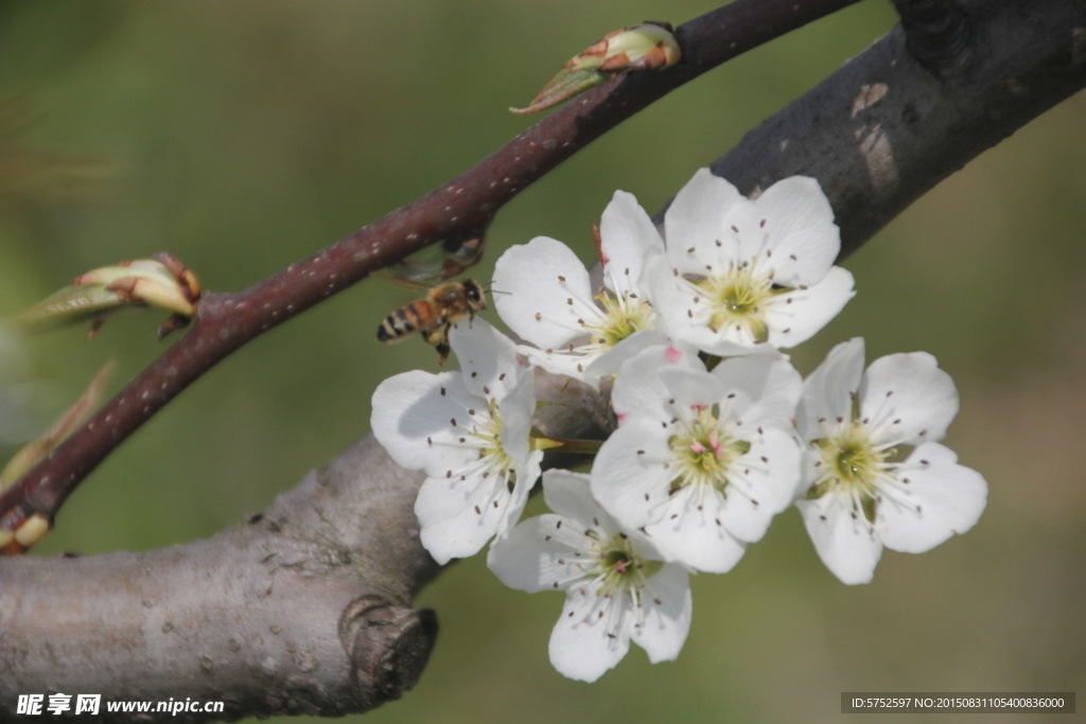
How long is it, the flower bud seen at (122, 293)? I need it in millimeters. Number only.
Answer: 21
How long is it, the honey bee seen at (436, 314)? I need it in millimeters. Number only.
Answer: 15
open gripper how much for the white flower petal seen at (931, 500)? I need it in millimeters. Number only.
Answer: 13
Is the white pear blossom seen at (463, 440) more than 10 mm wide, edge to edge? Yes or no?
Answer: Yes.
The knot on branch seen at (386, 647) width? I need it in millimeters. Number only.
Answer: 12
